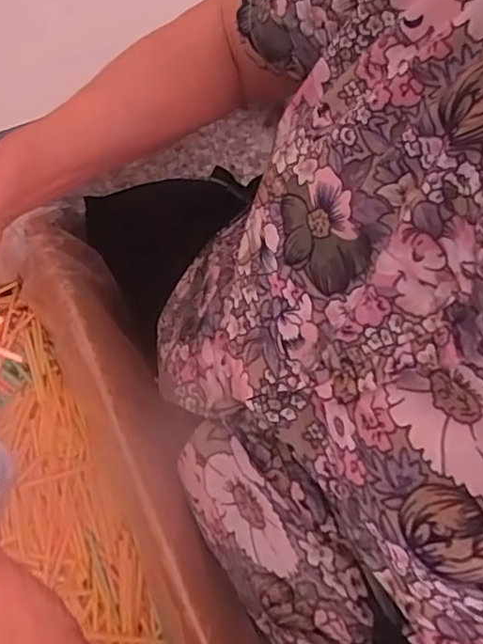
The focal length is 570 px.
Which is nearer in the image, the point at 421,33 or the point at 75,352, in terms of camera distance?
the point at 421,33

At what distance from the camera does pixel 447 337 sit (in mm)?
234

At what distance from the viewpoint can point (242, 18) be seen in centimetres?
33.5

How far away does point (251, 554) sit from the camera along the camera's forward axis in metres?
0.356

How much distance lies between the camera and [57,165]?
1.084ft

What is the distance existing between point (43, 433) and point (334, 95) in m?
0.376

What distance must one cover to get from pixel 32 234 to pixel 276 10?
22.8 cm

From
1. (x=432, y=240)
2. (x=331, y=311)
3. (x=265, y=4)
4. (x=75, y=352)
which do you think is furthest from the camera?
(x=75, y=352)

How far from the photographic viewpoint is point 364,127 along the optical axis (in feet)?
0.849

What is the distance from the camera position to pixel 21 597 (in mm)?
302

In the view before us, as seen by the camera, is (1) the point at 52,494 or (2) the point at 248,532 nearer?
(2) the point at 248,532

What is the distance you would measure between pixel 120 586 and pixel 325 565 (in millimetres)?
217

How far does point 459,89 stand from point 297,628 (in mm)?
289

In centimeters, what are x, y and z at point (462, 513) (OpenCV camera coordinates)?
(7.3, 6.1, 23.9)

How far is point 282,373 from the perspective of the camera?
298mm

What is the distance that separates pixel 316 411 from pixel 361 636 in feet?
0.385

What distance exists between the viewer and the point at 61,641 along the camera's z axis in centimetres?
30.3

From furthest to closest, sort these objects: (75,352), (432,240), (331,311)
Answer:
(75,352), (331,311), (432,240)

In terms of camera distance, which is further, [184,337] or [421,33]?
[184,337]

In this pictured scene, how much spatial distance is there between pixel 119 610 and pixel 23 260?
0.884 ft

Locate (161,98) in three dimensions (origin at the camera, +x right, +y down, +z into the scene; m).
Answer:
(-0.051, -0.145, 0.347)

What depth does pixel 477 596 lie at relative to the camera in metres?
0.251

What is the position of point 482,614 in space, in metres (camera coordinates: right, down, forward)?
(0.081, 0.097, 0.255)
